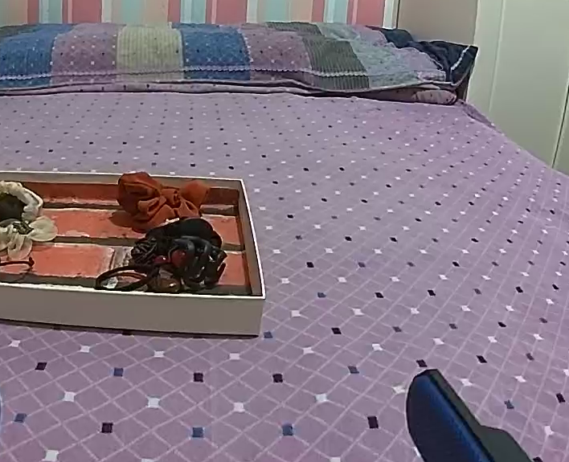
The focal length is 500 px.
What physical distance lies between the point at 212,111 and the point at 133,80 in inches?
10.35

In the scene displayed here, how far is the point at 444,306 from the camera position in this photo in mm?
429

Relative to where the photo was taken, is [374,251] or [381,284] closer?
[381,284]

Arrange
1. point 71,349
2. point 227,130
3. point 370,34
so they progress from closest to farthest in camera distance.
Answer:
point 71,349 → point 227,130 → point 370,34

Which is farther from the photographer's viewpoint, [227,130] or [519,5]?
[519,5]

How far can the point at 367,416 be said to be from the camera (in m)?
0.29

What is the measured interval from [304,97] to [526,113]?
0.74m

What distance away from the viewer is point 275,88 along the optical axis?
1.21m

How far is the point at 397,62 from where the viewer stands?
1.36 metres

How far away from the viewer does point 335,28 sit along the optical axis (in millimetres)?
1566

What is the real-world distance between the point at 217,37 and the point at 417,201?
806 mm

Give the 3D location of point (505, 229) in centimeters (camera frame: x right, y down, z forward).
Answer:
(28.5, -0.3, 59.4)

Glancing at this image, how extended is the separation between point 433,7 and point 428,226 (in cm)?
124.0

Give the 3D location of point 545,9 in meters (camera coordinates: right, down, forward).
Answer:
(0.827, -0.663, 1.263)

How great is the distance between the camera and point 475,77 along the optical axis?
1329 mm

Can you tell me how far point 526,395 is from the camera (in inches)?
12.61

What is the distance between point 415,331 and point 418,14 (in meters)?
1.55

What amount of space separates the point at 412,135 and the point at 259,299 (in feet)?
2.30

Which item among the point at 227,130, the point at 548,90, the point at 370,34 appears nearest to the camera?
the point at 227,130

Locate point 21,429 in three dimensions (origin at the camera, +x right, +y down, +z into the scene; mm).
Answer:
(-148, 116, 241)

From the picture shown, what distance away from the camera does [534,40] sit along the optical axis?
130.3cm

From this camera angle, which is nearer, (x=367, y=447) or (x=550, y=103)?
(x=367, y=447)

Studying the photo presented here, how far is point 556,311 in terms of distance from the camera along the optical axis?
0.43m
